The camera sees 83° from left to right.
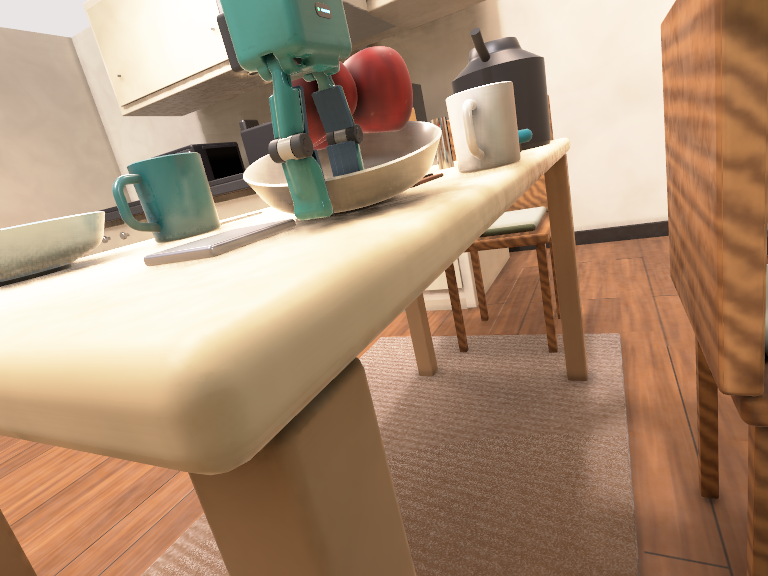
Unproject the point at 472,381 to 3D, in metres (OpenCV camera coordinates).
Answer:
(0.309, 0.326, 1.514)

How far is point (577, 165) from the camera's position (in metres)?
2.857

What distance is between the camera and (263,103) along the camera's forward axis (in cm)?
371.4

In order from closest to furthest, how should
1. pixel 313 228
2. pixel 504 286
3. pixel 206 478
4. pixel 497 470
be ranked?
1. pixel 206 478
2. pixel 313 228
3. pixel 497 470
4. pixel 504 286

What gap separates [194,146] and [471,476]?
2.798 metres

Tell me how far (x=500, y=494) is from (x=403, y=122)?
910 millimetres

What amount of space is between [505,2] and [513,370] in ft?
7.954

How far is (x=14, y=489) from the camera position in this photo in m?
1.521

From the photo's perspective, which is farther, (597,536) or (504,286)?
(504,286)

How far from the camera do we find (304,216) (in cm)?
29.8

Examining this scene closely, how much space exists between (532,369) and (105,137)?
5.076 meters

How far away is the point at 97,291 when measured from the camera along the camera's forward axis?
0.786 ft

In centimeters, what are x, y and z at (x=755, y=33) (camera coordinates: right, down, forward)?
(32.1, -22.0, 37.5)

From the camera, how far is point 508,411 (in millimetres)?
1303

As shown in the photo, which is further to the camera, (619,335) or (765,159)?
(619,335)

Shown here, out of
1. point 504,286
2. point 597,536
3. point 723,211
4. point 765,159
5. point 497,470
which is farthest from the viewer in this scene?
point 504,286

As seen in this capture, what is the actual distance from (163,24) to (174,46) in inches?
6.02

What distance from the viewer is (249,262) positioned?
0.723ft

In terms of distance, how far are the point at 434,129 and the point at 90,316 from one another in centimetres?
31.3

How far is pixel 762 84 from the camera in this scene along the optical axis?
0.384 meters

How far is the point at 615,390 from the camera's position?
50.71 inches

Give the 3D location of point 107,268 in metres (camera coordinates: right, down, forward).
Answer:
(-0.232, -0.016, 0.364)

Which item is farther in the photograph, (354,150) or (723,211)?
(723,211)
